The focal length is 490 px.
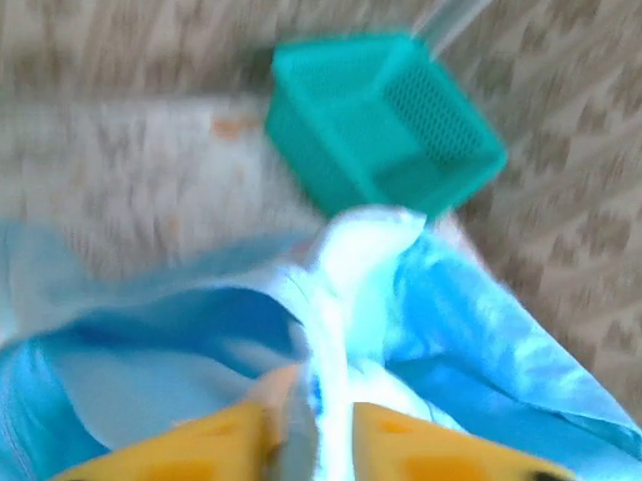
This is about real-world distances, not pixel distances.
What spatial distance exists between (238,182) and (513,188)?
441 millimetres

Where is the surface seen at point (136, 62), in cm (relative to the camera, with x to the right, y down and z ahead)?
(-20.3, -19.6, 52.6)

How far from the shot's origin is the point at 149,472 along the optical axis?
6.8 cm

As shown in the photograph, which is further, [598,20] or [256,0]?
[598,20]

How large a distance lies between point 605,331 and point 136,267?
0.649 m

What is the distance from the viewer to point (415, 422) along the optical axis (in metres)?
0.080

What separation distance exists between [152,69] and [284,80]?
0.153 meters

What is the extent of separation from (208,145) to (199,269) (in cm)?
16.4

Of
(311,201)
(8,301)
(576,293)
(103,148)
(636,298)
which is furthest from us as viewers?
(576,293)

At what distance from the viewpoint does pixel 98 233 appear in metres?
0.438

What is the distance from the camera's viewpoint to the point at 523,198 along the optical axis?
0.759 metres

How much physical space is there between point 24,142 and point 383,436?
18.80 inches

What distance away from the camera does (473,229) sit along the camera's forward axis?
828mm

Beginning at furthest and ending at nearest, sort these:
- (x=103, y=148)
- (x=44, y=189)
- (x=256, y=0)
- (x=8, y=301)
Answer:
(x=256, y=0), (x=103, y=148), (x=44, y=189), (x=8, y=301)

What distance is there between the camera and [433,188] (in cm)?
74.5

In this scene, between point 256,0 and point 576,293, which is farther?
point 576,293

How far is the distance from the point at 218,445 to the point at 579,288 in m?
0.767

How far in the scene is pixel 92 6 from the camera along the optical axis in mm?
437

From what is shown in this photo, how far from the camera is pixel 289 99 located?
0.557m

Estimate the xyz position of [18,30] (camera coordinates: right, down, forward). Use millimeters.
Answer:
(-268, -186, 417)

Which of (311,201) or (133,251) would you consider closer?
(133,251)

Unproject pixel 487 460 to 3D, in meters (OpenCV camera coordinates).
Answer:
(0.023, 0.031, 0.069)

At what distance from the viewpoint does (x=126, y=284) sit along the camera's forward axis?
0.430m
